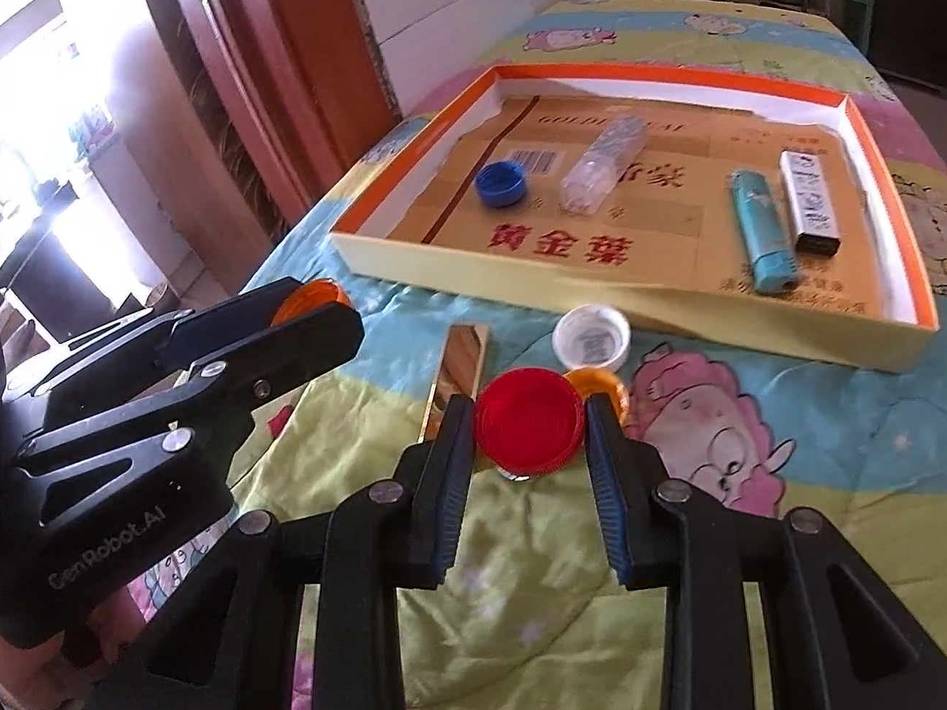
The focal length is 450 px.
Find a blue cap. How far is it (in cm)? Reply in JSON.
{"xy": [501, 184], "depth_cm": 26.9}
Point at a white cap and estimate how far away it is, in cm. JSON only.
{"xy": [593, 340], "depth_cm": 18.7}
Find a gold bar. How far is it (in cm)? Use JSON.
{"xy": [457, 373], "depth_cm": 17.5}
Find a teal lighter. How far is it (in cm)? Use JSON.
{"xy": [762, 228], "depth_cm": 20.0}
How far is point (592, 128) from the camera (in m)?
0.31
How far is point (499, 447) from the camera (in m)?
0.11
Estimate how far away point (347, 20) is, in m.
0.31
